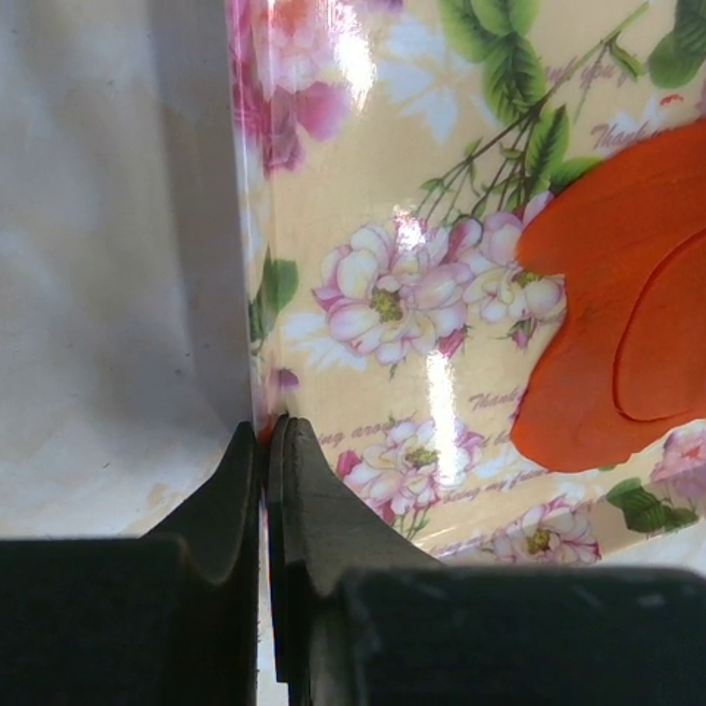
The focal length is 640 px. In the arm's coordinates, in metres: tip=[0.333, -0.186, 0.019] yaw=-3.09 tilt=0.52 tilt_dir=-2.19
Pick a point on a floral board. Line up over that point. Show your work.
Floral board: at (380, 193)
Going straight down, the gripper lands at: (273, 429)
Offset right in the image ≈ 0.021 m
Offset up in the image ≈ 0.055 m
Image right, in the arm's axes = (cos(yaw), sin(yaw)) = (cos(-3.09), sin(-3.09)) = (-0.999, -0.052)
Image up, in the arm's axes = (-sin(yaw), cos(yaw)) = (0.052, -0.999)
Move = offset right × image right + offset up × image up = 0.021 × (-0.999, -0.052) + 0.055 × (0.052, -0.999) = (-0.018, -0.056) m
Target = tip + move = (0.333, -0.186) + (-0.018, -0.056) = (0.315, -0.242) m
Distance to move = √((-0.018)² + (-0.056)²) = 0.059 m
Lined up before the move (within 0.02 m)? 0.059 ≥ 0.02, so no
